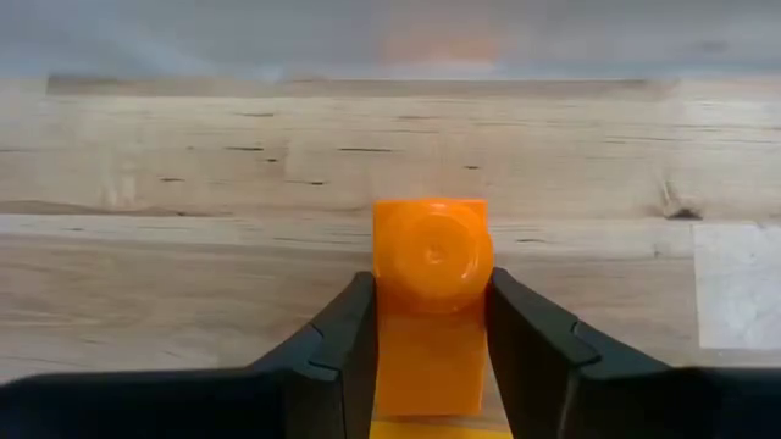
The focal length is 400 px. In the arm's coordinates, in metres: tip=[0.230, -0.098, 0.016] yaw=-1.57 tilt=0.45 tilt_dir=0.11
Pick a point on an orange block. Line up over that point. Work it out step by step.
Orange block: pixel (430, 264)
Spot straight below the gripper: (435, 287)
Error right in the image ~ -0.002 m
Error up in the image ~ 0.006 m
Image right, in the arm's axes = (cos(yaw), sin(yaw)) = (cos(-1.57), sin(-1.57)) = (0.001, -1.000)
Image up, in the arm's axes = (-sin(yaw), cos(yaw)) = (1.000, 0.001)
Move = error right * image right + error up * image up = -0.002 * (0.001, -1.000) + 0.006 * (1.000, 0.001) = (0.006, 0.002) m
New position = tip + move = (0.230, -0.098) + (0.006, 0.002) = (0.236, -0.096) m
Length of the move = sqrt(0.006**2 + 0.002**2) = 0.006 m
Lined up before the move (within 0.02 m)? 0.006 < 0.02, so yes
